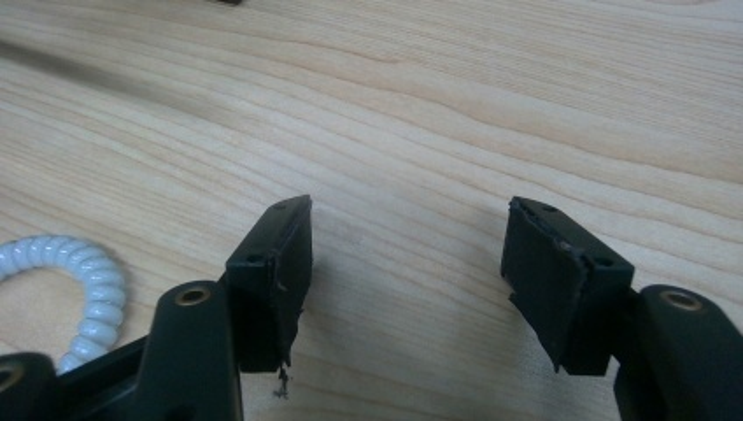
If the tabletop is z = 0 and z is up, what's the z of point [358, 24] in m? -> Its height is 0.000m.
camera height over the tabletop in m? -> The camera is at 0.103m.
